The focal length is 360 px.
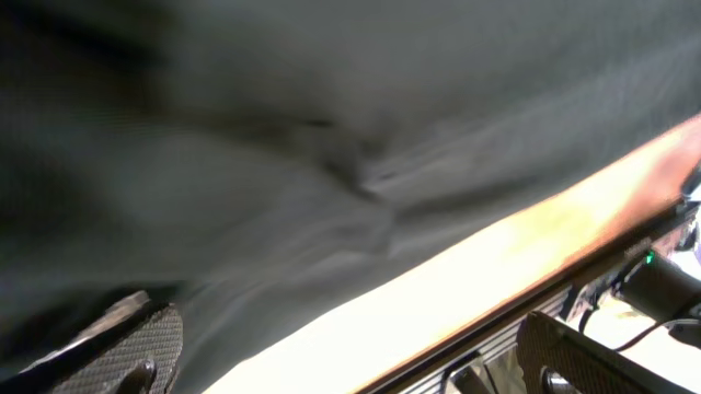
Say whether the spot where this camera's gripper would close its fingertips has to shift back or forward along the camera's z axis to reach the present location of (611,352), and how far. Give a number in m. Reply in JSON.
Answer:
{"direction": "back", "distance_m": 0.027}

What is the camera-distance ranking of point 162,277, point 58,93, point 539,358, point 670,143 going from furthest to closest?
point 670,143
point 162,277
point 58,93
point 539,358

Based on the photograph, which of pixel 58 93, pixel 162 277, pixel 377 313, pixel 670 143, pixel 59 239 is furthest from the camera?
pixel 670 143

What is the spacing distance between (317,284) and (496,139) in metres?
0.137

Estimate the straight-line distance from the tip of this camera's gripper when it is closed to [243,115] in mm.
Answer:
86

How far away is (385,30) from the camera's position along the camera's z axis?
143 mm

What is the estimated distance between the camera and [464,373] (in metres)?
0.344

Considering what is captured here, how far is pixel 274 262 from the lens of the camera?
183mm

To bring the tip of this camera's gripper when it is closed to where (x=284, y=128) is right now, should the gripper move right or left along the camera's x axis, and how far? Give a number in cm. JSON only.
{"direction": "left", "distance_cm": 2.7}

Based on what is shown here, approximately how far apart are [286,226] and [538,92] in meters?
0.164

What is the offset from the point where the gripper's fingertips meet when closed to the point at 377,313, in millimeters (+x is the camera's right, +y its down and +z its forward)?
(19, 50, 162)

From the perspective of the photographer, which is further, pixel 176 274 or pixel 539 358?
pixel 176 274

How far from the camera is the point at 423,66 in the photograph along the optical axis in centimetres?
16.1

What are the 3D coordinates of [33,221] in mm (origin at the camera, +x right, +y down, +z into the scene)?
(-109, 8, 120)

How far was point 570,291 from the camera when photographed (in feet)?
1.267

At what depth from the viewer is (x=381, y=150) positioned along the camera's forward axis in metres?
0.176

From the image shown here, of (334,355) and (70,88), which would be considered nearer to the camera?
(70,88)

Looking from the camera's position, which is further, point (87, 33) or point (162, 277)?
point (162, 277)

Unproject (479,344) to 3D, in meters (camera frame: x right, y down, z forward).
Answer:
(0.123, 0.142, 0.344)

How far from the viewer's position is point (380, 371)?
312 mm

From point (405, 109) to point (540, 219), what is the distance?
0.195 metres

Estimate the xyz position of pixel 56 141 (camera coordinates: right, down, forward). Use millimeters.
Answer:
(-94, -18, 111)

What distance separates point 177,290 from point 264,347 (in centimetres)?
7.7

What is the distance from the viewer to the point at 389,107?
0.164 m

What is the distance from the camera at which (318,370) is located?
0.861 ft

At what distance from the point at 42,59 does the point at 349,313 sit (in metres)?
0.203

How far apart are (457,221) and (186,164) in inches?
6.77
